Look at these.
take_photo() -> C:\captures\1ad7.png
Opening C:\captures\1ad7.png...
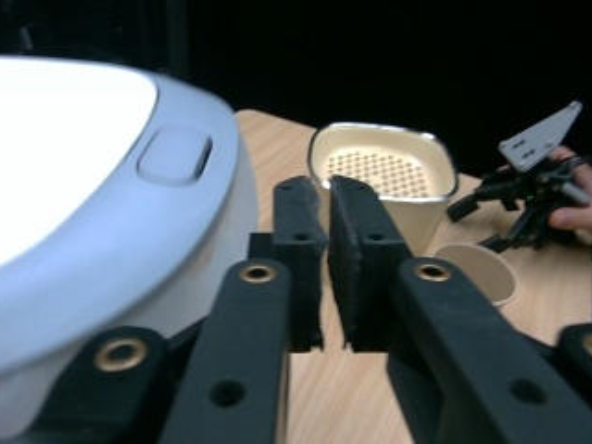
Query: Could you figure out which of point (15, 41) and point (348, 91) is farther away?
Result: Point (15, 41)
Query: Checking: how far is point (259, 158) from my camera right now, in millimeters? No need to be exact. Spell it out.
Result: Six hundred twenty-seven millimetres
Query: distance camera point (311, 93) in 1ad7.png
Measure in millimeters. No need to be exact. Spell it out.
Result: One thousand one hundred nineteen millimetres
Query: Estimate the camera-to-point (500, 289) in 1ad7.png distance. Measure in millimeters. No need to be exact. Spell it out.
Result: Three hundred sixty millimetres
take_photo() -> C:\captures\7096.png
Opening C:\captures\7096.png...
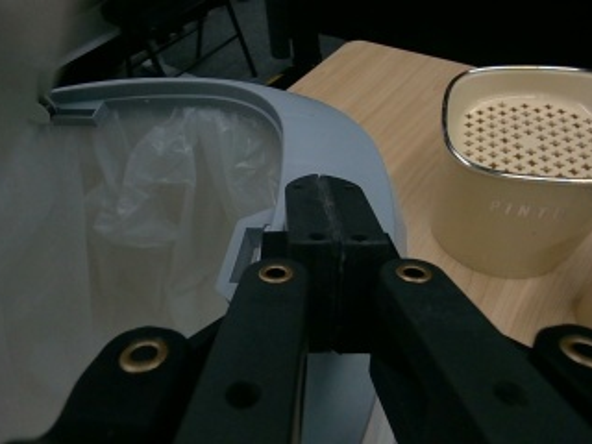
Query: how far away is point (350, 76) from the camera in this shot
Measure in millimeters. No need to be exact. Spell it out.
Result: Six hundred twenty-one millimetres
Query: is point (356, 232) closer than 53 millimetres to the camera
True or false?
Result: False
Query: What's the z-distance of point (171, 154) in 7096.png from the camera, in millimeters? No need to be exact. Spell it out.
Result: Two hundred seven millimetres
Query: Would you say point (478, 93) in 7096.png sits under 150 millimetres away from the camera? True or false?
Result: False
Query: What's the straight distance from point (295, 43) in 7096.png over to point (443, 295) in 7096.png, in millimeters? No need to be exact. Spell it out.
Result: One thousand seven hundred twenty-two millimetres
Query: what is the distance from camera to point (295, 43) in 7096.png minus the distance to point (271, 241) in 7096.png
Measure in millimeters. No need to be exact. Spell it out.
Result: One thousand five hundred thirty-two millimetres
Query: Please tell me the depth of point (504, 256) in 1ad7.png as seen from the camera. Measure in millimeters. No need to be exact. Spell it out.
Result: Four hundred eighty-one millimetres
